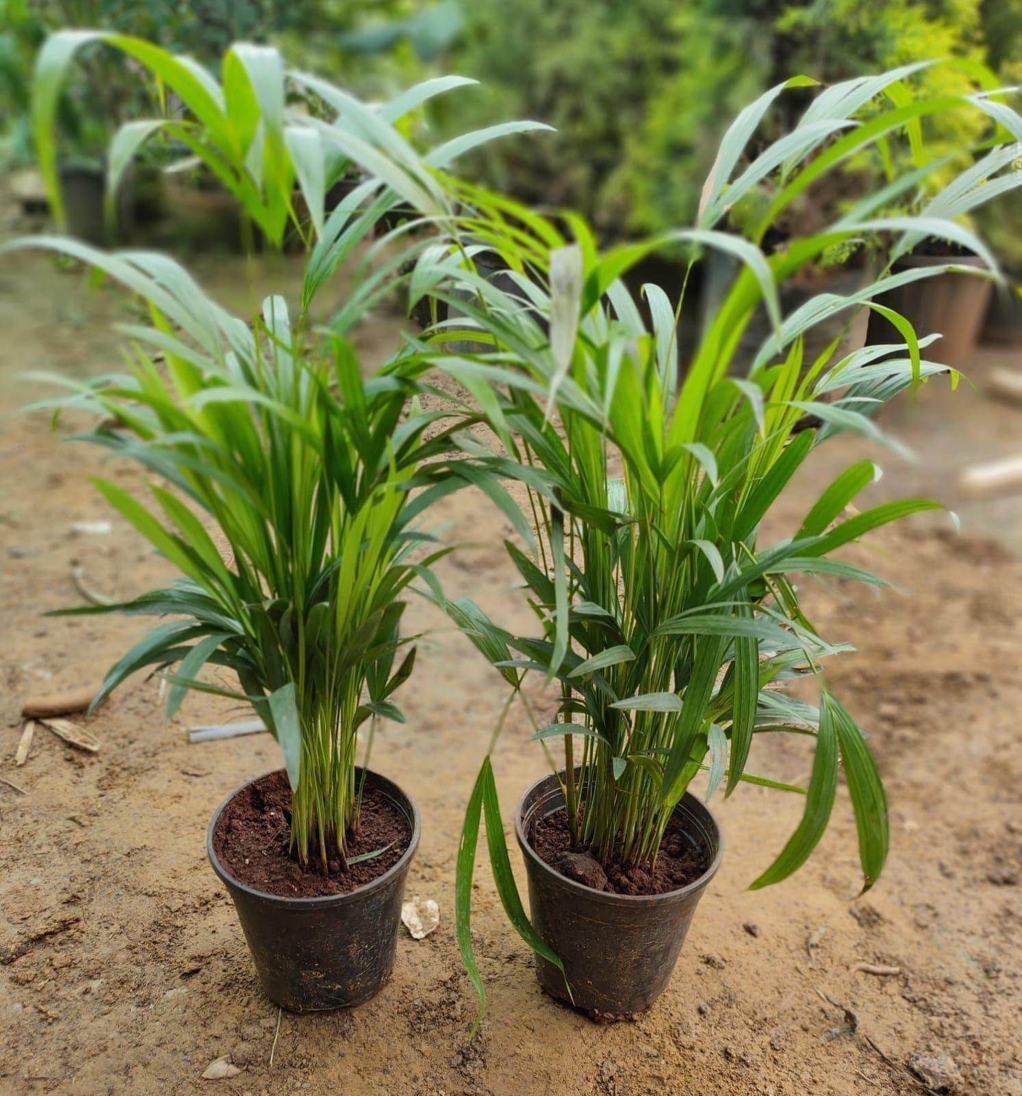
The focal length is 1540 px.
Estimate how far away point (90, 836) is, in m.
1.21
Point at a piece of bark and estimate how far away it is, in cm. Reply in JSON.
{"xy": [57, 704], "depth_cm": 132.6}
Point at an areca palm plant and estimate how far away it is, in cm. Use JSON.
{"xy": [693, 483], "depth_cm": 99.1}
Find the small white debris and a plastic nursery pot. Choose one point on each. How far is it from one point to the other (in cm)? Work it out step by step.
Small white debris: pixel (224, 730), depth ≈ 135.1 cm
Plastic nursery pot: pixel (609, 923), depth ≈ 104.0 cm
Difference in the image plane ≈ 33.1 cm
Depth difference = 135.1 - 104.0 = 31.1 cm
Total distance = sqrt(difference in the image plane^2 + depth difference^2) = sqrt(33.1^2 + 31.1^2) = 45.4 cm
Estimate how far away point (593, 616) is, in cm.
101.3
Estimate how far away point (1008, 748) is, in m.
1.55
